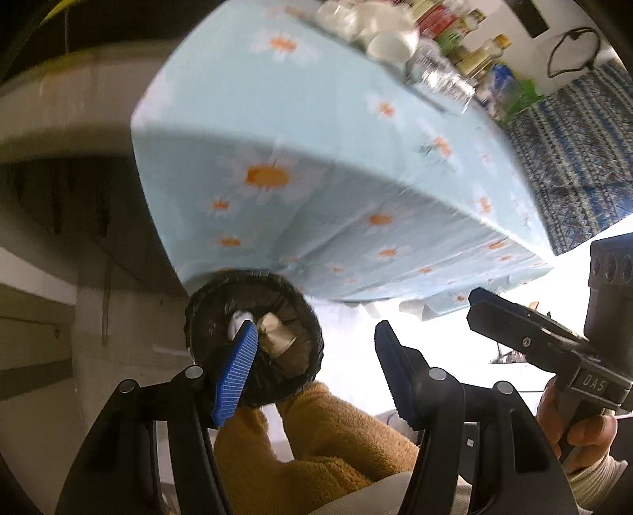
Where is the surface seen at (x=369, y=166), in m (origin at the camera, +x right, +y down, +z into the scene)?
(0.031, -0.058, 0.134)

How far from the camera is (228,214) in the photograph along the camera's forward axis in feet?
0.595

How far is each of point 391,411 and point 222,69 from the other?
1.391 meters

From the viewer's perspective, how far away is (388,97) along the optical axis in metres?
0.176

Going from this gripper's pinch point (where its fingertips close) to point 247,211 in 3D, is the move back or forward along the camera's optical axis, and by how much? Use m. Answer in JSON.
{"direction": "forward", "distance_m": 0.049}

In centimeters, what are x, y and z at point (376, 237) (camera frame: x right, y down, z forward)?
(5.9, -2.8, 24.1)

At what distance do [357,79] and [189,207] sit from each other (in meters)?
0.173

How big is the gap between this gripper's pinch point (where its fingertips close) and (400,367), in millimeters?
59

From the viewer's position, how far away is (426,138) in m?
0.183

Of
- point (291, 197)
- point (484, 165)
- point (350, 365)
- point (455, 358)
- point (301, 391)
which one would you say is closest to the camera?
point (291, 197)

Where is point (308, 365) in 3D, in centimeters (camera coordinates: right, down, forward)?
(-1.7, 19.0, 43.6)

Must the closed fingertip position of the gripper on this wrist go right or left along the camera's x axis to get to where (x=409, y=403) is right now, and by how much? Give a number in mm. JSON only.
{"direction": "right", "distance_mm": 30}

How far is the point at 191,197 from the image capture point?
0.479ft

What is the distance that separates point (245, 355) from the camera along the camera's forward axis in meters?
0.099

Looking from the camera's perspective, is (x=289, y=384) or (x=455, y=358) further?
(x=455, y=358)

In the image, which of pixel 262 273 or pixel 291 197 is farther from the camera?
pixel 262 273

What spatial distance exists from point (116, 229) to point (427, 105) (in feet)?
1.308

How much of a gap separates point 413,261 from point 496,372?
1.479 m

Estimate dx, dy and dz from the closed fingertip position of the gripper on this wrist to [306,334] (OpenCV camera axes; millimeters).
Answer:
(-23, 101, 332)

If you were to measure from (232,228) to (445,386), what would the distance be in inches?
7.96

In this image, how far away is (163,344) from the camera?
72.0 cm

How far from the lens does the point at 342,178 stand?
5.57 inches

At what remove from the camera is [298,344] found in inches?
18.31

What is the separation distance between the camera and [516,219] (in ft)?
0.898

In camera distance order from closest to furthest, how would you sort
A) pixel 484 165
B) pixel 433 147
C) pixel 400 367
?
pixel 400 367
pixel 433 147
pixel 484 165

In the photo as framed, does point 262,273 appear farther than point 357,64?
Yes

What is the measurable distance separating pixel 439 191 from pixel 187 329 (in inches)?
15.21
